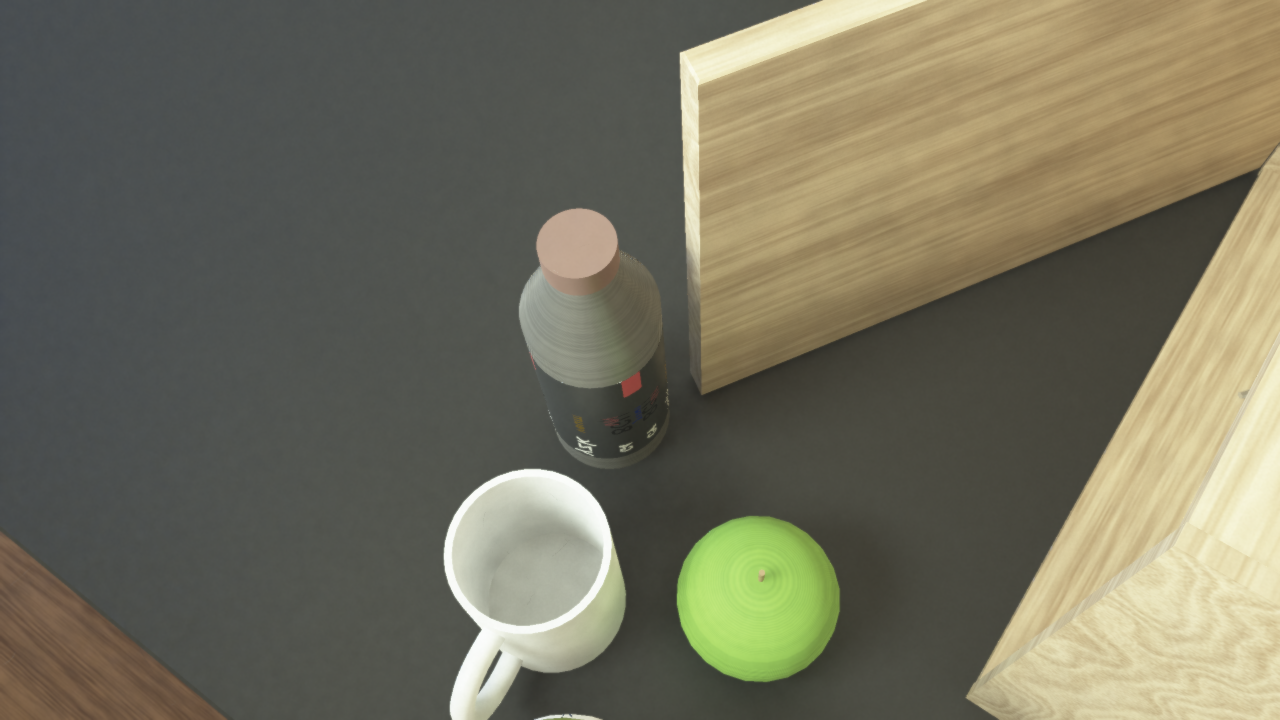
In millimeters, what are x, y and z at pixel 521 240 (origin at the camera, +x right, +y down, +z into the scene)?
(-64, -65, 607)

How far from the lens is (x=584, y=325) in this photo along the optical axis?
0.43 meters

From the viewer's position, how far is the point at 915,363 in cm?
56.3

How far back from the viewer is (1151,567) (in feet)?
0.95

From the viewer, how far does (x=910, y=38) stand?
36.6 centimetres

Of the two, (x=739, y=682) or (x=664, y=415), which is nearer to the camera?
(x=739, y=682)

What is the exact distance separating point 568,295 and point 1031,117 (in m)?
0.20

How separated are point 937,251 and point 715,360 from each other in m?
0.12

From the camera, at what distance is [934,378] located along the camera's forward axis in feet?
1.83

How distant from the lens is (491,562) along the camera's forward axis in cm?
51.3

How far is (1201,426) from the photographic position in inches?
21.00

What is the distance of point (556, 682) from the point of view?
506mm

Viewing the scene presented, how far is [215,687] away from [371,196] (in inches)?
10.64

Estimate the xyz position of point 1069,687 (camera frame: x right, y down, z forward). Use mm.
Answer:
(154, 118, 401)

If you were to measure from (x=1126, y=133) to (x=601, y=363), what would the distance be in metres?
0.26

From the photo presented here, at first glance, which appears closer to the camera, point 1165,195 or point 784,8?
point 1165,195

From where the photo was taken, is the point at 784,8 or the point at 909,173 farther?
the point at 784,8

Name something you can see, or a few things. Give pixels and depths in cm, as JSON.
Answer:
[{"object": "bottle", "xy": [596, 342], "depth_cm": 43.6}]
